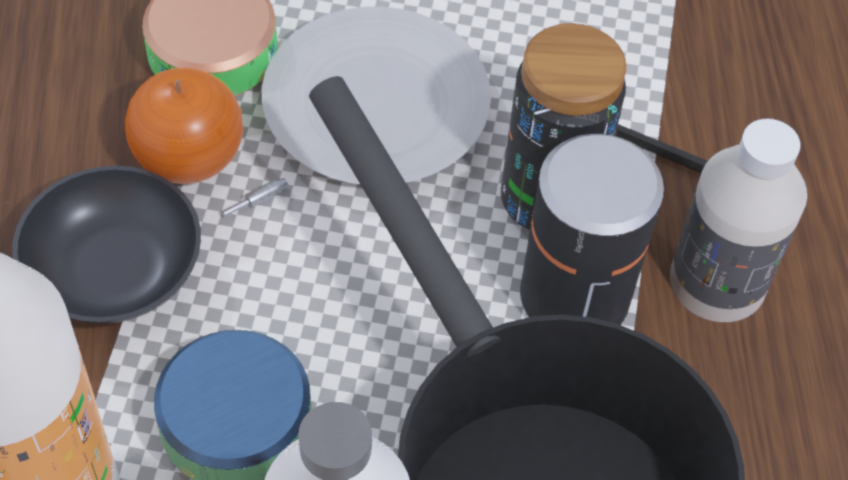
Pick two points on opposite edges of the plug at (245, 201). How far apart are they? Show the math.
Physical size ~ 4.3 cm
Edges: (223, 213), (286, 182)
Size in pixels = sqrt((286 - 223)**2 + (213 - 182)**2) = 70 px
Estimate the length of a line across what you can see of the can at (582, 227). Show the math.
Physical size ~ 6.3 cm
Edges: (532, 219), (649, 239)
Size in pixels = sqrt((649 - 532)**2 + (239 - 219)**2) = 119 px
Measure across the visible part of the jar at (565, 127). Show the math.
Physical size ~ 6.0 cm
Edges: (510, 120), (615, 135)
Size in pixels = sqrt((615 - 510)**2 + (135 - 120)**2) = 106 px
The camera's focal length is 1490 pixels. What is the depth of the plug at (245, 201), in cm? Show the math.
Depth = focal length * physical size / size in pixels = 1490 * 4.3 / 70 = 91.5 cm
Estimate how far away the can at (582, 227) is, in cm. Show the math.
Depth = focal length * physical size / size in pixels = 1490 * 6.3 / 119 = 78.9 cm
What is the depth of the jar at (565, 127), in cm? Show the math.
Depth = focal length * physical size / size in pixels = 1490 * 6.0 / 106 = 84.3 cm
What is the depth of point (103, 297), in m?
0.872
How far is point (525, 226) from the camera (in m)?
0.907
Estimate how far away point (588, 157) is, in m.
0.795
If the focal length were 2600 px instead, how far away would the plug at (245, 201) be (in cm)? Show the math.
Depth = focal length * physical size / size in pixels = 2600 * 4.3 / 70 = 159.7 cm
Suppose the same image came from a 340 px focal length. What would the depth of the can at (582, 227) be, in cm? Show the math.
Depth = focal length * physical size / size in pixels = 340 * 6.3 / 119 = 18.0 cm
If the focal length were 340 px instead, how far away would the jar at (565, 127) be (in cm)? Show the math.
Depth = focal length * physical size / size in pixels = 340 * 6.0 / 106 = 19.2 cm
